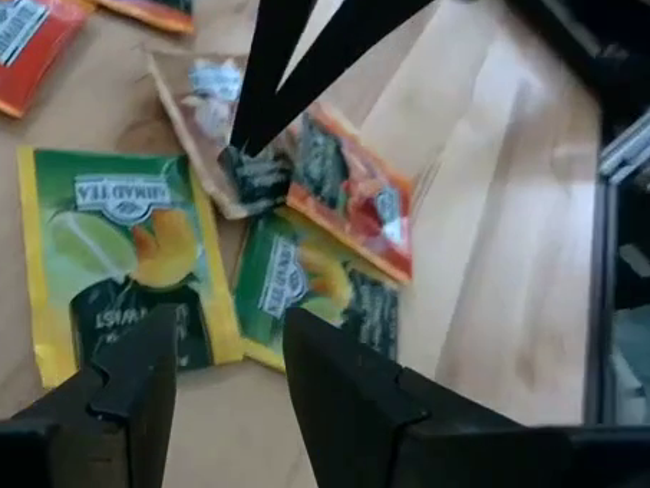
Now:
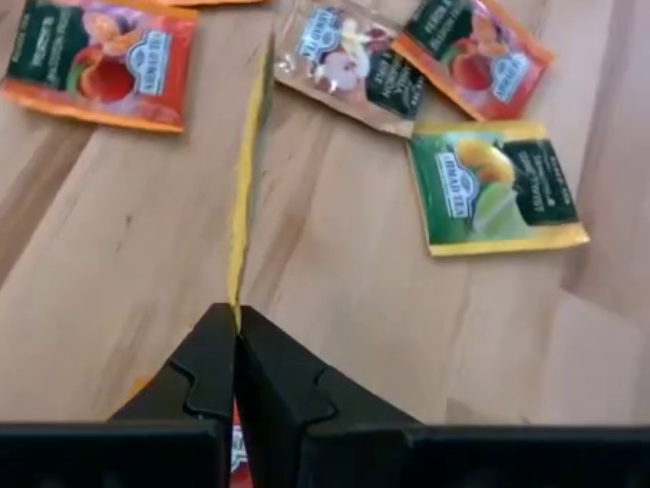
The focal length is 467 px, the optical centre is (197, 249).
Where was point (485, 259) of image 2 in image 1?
hidden
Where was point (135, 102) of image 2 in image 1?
out of view
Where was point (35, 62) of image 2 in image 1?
out of view
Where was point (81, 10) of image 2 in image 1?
out of view
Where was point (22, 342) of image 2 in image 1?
out of view
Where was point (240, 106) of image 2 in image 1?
[106, 120]
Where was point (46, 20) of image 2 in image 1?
out of view
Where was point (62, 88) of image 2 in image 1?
out of view
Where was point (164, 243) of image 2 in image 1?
out of view
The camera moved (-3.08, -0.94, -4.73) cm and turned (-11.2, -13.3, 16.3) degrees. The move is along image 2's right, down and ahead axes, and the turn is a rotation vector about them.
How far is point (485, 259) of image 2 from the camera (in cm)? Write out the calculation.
Same point in image 1: hidden, so can't triangulate
Depth by eye ≈ 21.0 cm
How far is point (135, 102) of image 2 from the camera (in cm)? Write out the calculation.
Same point in image 1: out of view, so can't triangulate
Depth by eye ≈ 20.0 cm
